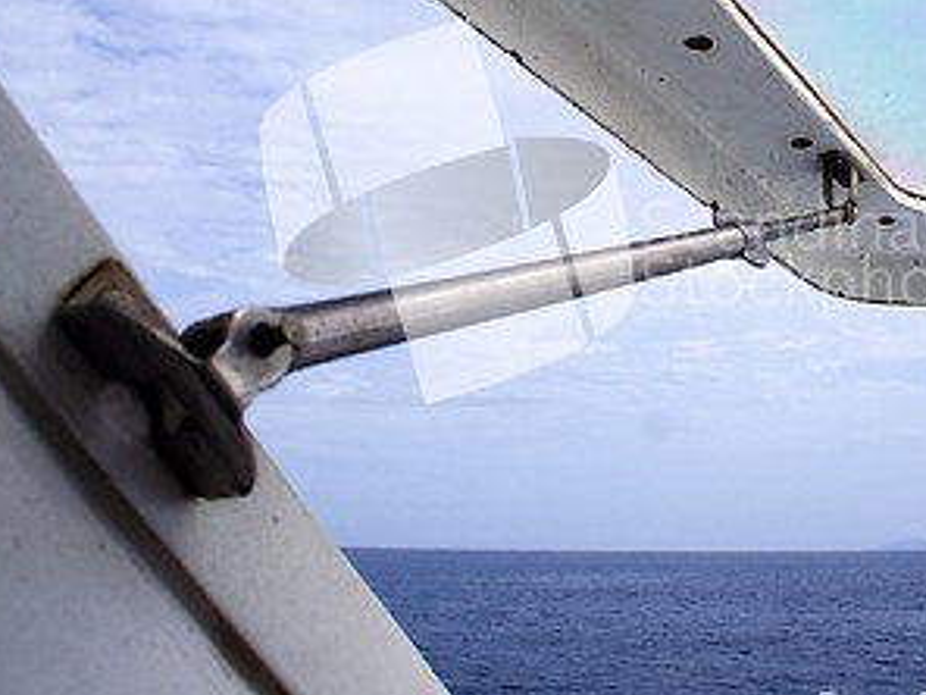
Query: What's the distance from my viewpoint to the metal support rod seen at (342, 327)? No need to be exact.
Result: Around 51 cm.
